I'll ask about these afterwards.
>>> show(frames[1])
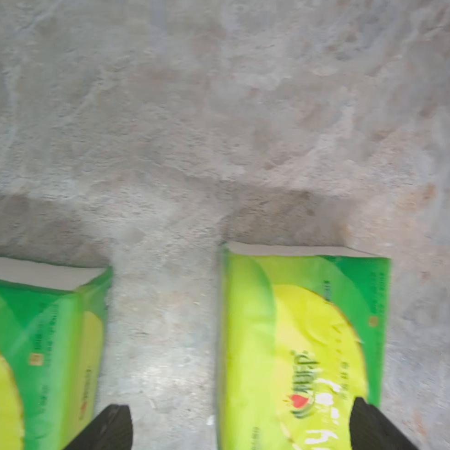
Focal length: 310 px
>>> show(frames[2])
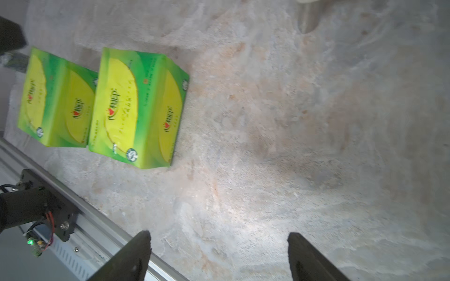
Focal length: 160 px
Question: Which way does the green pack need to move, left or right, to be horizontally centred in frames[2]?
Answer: right

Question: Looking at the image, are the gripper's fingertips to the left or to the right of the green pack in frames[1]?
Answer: left

